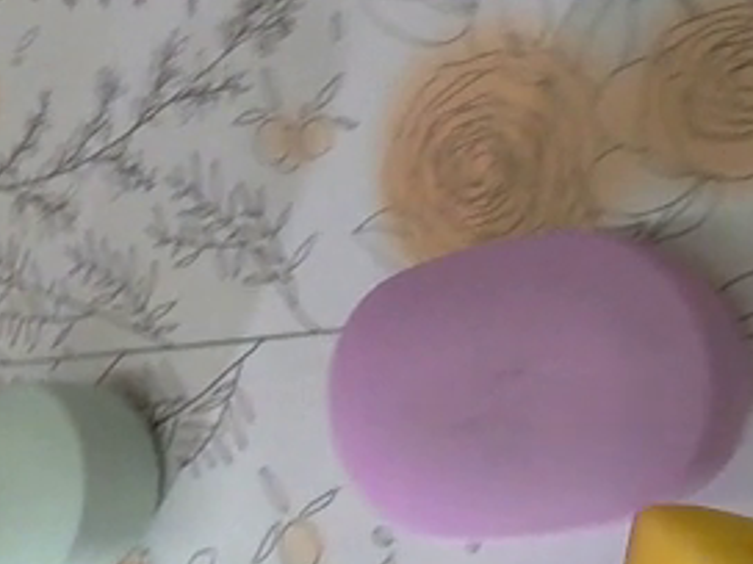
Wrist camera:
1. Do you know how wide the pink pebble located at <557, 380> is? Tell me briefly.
3.8 cm, roughly.
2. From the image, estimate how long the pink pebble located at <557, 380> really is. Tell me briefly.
Probably 6.0 cm.
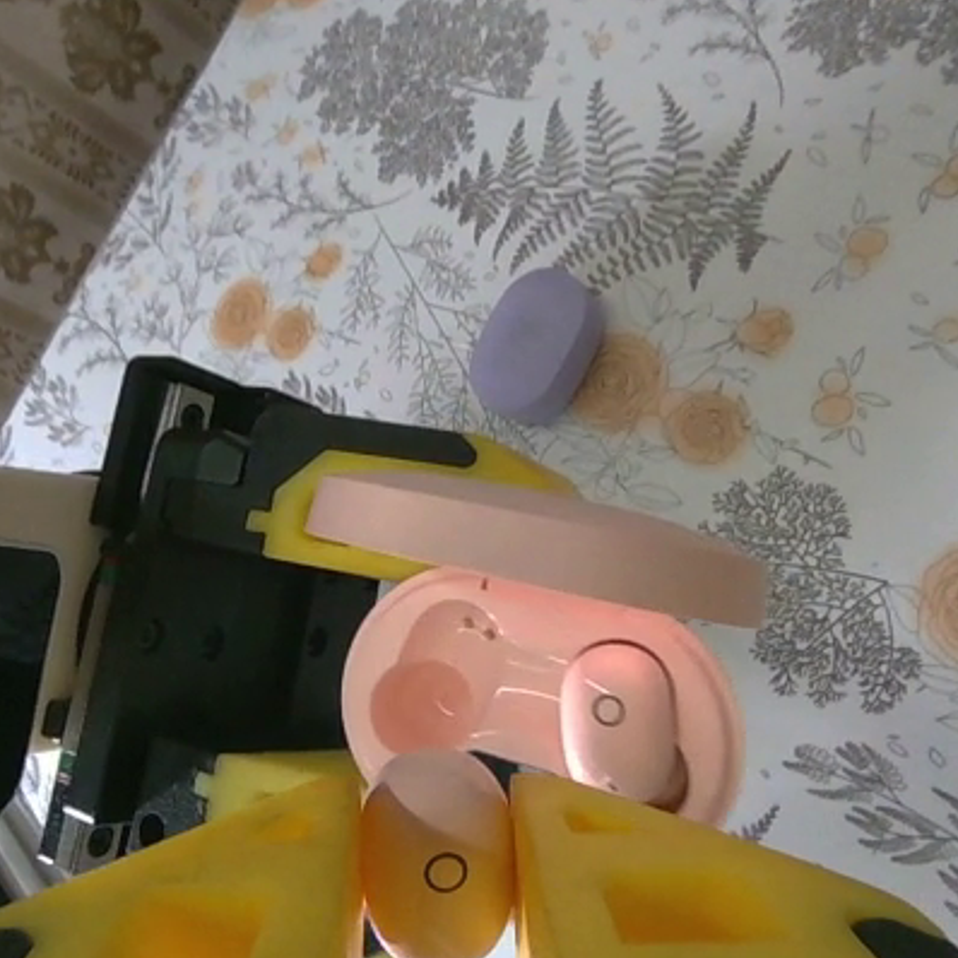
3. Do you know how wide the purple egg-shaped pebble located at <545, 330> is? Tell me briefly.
4.3 cm, roughly.
